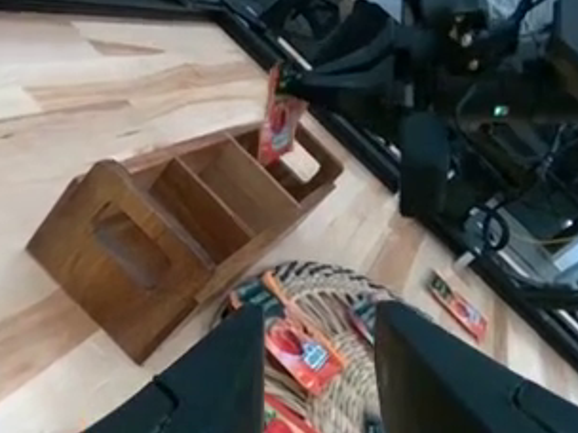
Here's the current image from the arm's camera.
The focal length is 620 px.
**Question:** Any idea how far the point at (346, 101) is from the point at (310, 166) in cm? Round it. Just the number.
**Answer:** 7

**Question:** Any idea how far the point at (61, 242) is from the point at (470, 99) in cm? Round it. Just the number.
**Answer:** 27

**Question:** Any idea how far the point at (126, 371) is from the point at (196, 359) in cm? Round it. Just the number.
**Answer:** 21

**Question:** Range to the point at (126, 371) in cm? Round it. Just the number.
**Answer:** 28

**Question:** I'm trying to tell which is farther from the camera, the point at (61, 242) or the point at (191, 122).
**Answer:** point at (191, 122)

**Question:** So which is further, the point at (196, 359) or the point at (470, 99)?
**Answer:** point at (470, 99)

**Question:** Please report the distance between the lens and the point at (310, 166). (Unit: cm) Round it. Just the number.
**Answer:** 47

